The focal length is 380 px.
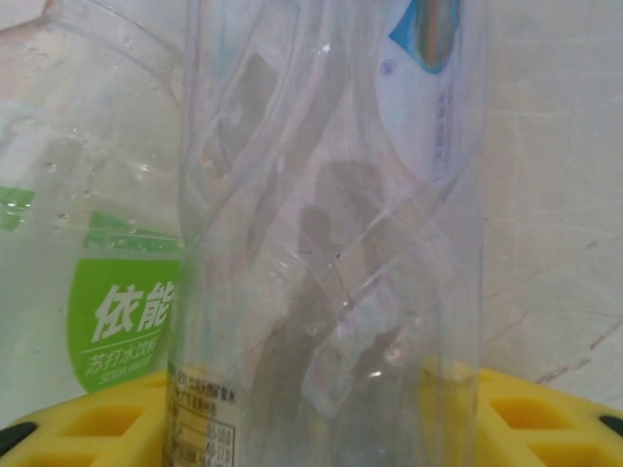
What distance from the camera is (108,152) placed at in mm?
123

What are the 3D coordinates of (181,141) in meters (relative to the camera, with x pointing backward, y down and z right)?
(-0.114, -0.028, -0.038)

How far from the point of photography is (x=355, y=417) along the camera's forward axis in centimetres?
9.0

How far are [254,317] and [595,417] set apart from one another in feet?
0.241

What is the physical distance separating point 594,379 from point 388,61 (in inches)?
3.53

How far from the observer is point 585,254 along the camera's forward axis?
88 mm

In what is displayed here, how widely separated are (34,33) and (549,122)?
16.7 centimetres

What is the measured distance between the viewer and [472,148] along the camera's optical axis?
9.5cm

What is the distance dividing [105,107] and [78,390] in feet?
0.293

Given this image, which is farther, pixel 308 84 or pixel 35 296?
pixel 308 84

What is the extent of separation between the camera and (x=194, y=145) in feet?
0.371

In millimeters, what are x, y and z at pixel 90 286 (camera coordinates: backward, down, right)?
(-73, 10, -42)

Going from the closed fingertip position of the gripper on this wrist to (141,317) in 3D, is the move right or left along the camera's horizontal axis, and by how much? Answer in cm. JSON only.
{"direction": "left", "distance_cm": 4.0}

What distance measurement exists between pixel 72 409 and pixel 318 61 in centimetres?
9.7

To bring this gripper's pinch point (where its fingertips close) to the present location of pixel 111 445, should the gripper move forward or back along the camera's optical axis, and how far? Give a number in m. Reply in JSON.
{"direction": "back", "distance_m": 0.036}

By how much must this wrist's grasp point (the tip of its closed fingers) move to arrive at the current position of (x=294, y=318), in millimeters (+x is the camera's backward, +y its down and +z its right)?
(-6, -13, -5)

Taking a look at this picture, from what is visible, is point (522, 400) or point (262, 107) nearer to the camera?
point (522, 400)

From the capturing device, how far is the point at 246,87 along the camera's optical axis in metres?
0.109

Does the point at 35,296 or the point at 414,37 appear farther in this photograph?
the point at 414,37

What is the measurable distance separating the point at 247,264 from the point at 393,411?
5.1 centimetres

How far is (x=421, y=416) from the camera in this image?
8.4cm

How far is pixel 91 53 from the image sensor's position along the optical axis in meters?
0.127

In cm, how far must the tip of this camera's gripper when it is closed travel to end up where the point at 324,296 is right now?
2.0

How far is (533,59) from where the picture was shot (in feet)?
0.307

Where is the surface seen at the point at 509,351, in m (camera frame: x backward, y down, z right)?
(-0.090, 0.028, 0.048)
